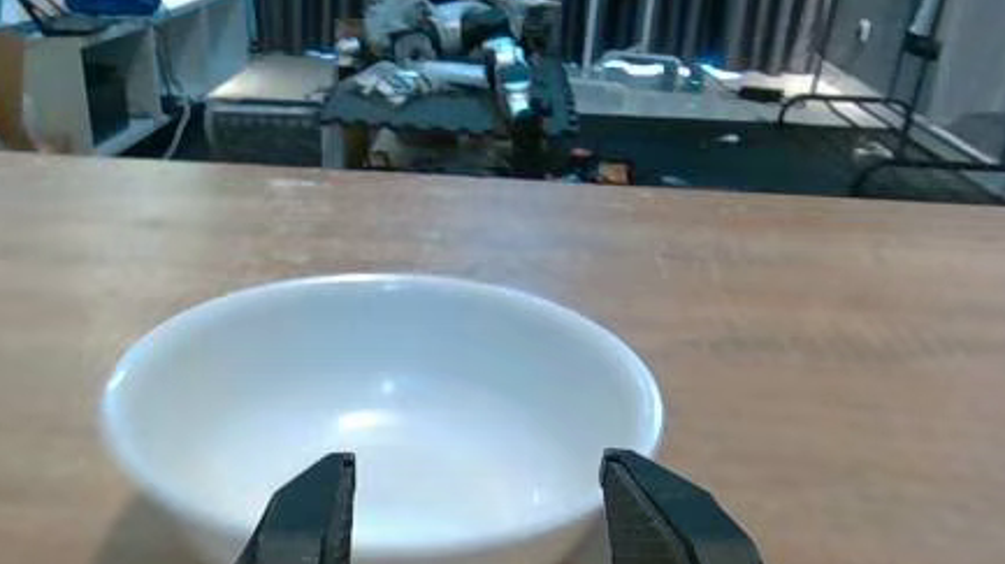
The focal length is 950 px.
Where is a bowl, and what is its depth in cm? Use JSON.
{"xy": [476, 400], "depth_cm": 31.1}
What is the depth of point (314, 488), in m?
0.10
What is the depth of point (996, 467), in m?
0.30
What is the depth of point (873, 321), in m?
0.41
